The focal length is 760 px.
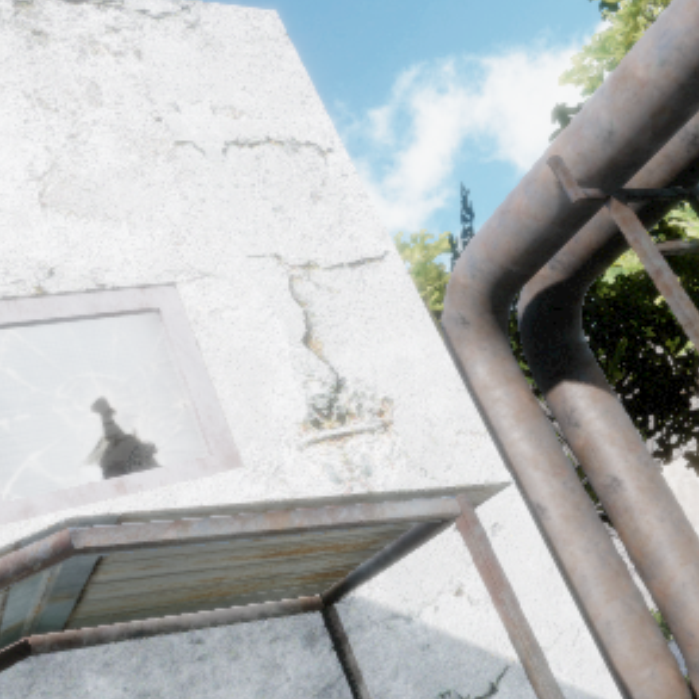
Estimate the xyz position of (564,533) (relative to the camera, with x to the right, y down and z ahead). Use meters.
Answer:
(1.68, 1.44, 5.88)

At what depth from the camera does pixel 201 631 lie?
152 inches

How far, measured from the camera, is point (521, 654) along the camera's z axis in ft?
9.22

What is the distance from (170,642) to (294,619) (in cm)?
68

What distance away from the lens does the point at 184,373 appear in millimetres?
4666

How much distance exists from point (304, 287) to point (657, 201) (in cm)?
289

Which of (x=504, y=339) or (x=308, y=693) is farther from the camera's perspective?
(x=504, y=339)

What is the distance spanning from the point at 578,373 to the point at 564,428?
0.52 meters

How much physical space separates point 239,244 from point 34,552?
337 centimetres

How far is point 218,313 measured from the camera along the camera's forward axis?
16.3 feet

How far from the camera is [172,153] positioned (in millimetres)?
5553

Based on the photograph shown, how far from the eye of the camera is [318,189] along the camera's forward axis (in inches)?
236

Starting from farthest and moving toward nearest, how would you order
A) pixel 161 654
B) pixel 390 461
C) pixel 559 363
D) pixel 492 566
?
pixel 559 363
pixel 390 461
pixel 161 654
pixel 492 566

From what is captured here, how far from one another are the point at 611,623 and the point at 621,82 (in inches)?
150

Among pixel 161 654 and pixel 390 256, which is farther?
pixel 390 256

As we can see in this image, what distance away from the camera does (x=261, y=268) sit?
17.5ft

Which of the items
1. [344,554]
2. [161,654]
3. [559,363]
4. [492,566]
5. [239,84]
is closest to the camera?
[492,566]

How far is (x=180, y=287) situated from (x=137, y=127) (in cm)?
138

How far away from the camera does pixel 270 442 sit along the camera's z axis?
15.1ft

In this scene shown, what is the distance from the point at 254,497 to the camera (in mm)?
4374

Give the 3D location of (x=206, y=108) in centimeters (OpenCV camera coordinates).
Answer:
(-109, -183, 596)

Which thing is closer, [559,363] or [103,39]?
[103,39]

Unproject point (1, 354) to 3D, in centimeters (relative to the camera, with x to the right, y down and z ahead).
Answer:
(-370, 6, 818)
